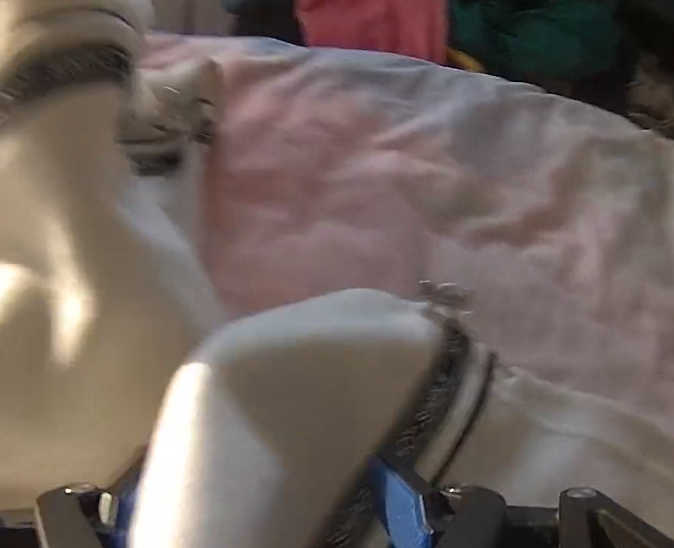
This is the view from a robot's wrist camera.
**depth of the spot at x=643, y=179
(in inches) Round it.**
Approximately 14 in

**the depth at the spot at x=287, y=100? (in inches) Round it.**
Approximately 13 in

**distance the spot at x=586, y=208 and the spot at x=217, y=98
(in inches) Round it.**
Approximately 10 in

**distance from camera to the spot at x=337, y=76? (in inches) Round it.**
Approximately 15 in

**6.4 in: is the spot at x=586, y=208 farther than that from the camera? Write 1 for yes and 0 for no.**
1

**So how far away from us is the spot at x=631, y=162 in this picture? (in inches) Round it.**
Approximately 15 in

